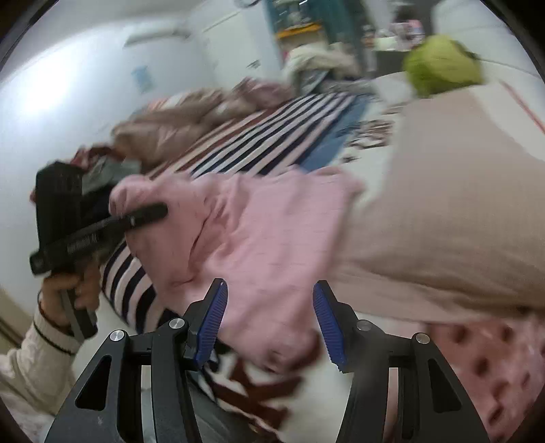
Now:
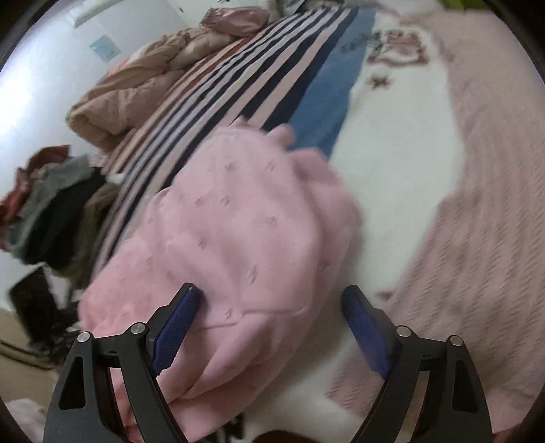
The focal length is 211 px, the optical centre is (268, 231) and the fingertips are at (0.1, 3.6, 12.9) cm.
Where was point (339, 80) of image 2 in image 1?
[325, 156]
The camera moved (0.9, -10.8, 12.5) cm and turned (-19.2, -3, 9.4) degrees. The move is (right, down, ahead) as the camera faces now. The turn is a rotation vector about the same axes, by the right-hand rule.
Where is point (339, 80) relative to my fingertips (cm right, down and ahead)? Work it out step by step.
In image 1: (325, 156)
Lens distortion: too large to triangulate
Depth by eye ≈ 20.6 cm
Right of the camera ≈ 9.0 cm
Down from the camera ≈ -19.3 cm
Offset = (right, down, depth) - fingertips = (9.0, -19.3, 20.6) - (0.1, 3.6, 12.9) = (8.9, -22.9, 7.7) cm
Would closing now pinch that exact spot? no
